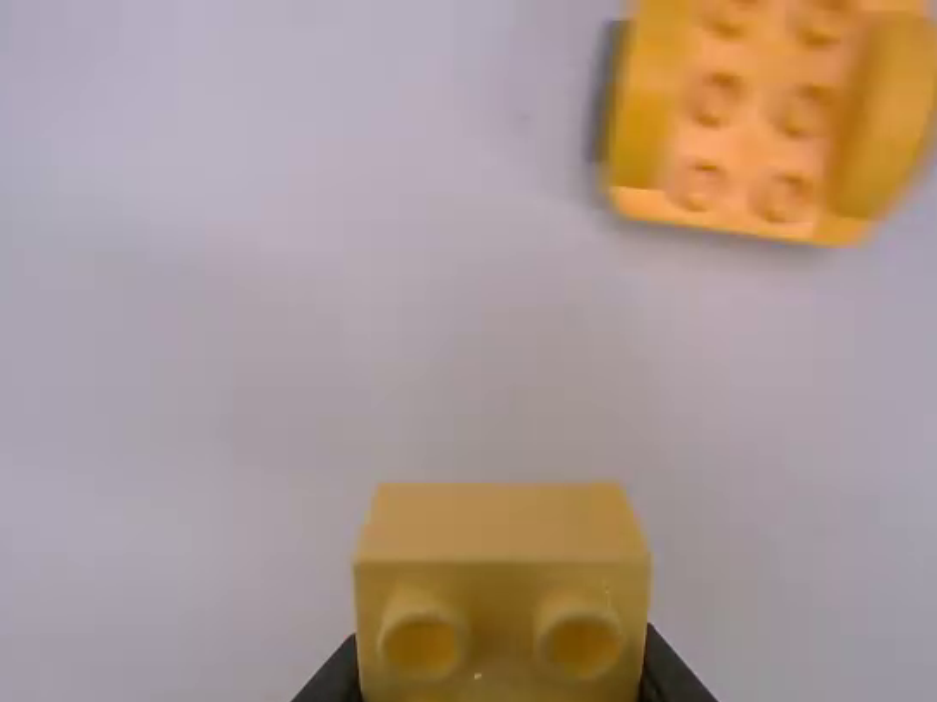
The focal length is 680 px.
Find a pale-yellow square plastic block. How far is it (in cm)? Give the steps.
Pixel: (503, 595)
Opposite edges: (358, 647), (643, 645)
Size in pixels = sqrt((643 - 358)^2 + (647 - 645)^2) = 285 px
True size ≈ 3.3 cm
Depth = focal length * true size / size in pixels = 680 * 3.3 / 285 = 7.9 cm
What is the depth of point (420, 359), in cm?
16.4
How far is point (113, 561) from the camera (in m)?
0.188
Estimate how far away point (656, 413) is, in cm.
15.9
